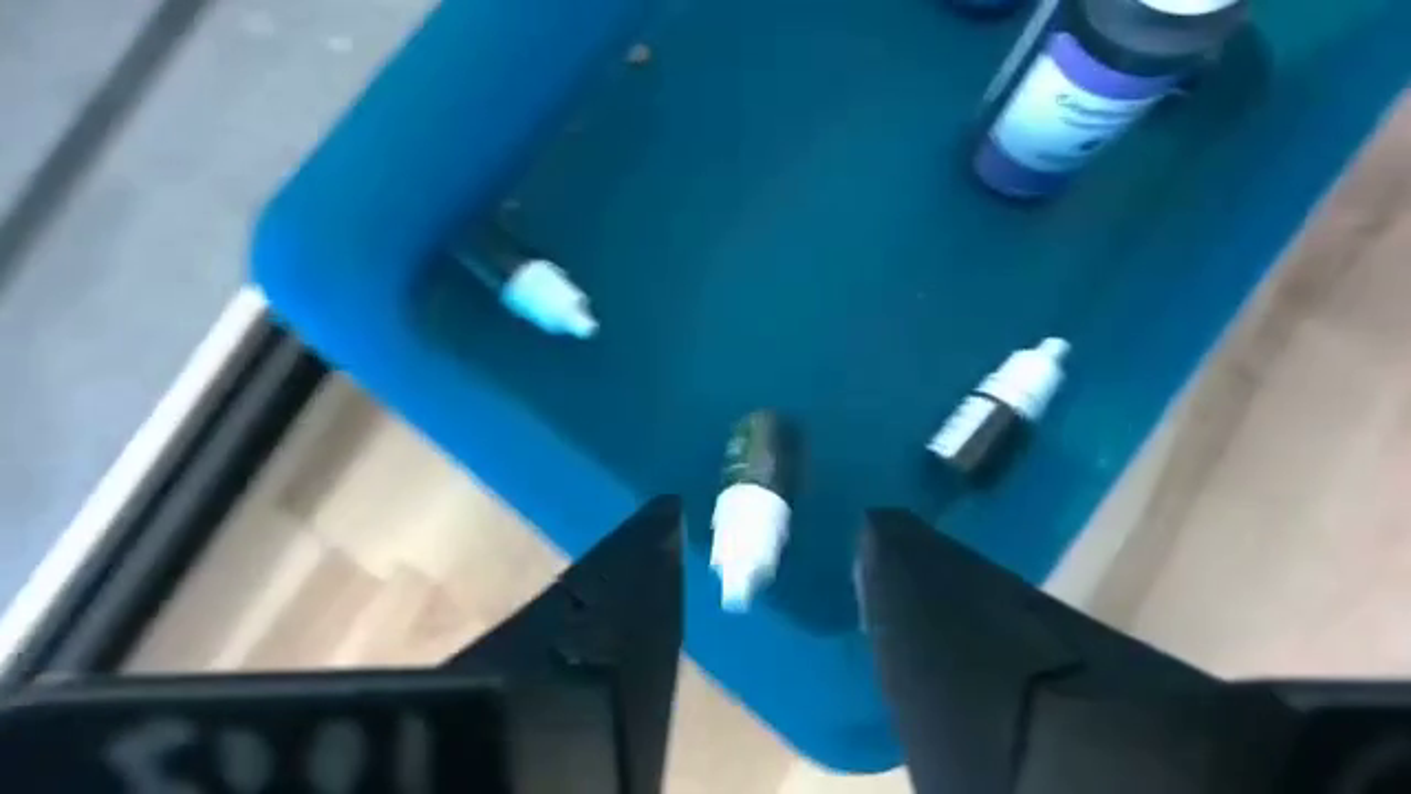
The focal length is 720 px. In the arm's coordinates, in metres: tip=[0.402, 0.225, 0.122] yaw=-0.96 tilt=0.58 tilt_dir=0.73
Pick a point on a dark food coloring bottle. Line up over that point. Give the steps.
Dark food coloring bottle: at (750, 506)
Where the gripper would land: (776, 546)
Offset right in the image ≈ -0.006 m
Offset up in the image ≈ 0.010 m
Image right, in the arm's axes = (cos(yaw), sin(yaw)) = (cos(-0.96), sin(-0.96)) = (0.574, -0.819)
Image up, in the arm's axes = (-sin(yaw), cos(yaw)) = (0.819, 0.574)
Move = offset right * image right + offset up * image up = -0.006 * (0.574, -0.819) + 0.010 * (0.819, 0.574) = (0.005, 0.011) m
Goal = tip + move = (0.402, 0.225) + (0.005, 0.011) = (0.407, 0.236) m
Distance to move = sqrt(0.005^2 + 0.011^2) = 0.012 m
Lined up before the move (within 0.02 m)? 0.012 < 0.02, so yes
